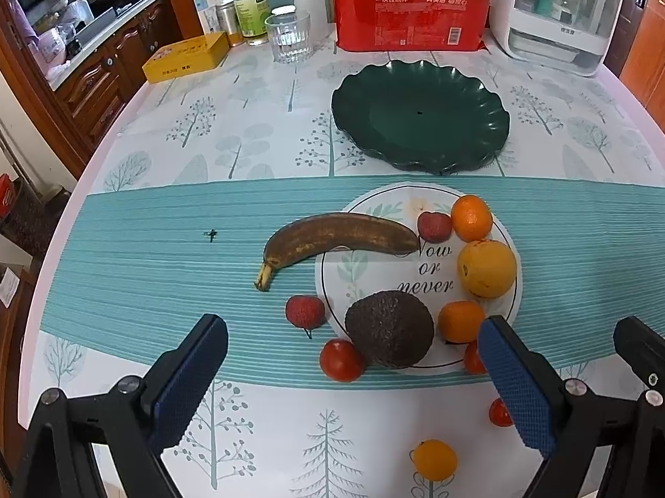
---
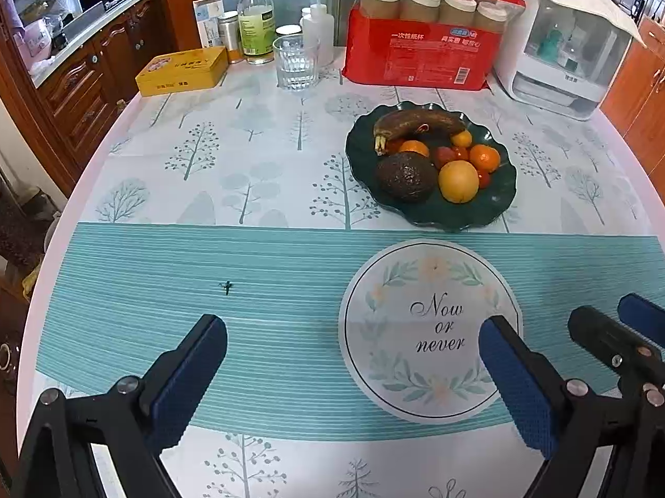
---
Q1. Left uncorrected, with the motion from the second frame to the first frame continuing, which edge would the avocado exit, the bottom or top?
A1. bottom

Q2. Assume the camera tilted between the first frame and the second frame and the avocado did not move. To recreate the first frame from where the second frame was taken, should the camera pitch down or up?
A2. up

